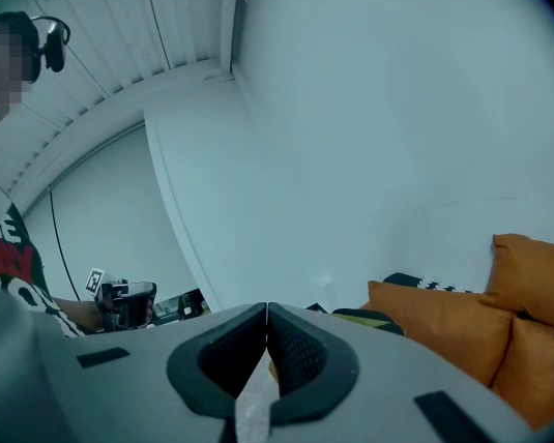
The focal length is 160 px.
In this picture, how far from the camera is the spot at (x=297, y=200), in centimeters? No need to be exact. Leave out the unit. 132
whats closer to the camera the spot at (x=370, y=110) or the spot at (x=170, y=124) spot at (x=370, y=110)
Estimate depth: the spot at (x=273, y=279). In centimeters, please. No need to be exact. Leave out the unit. 144
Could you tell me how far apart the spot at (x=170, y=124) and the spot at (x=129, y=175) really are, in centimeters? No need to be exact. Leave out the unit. 64
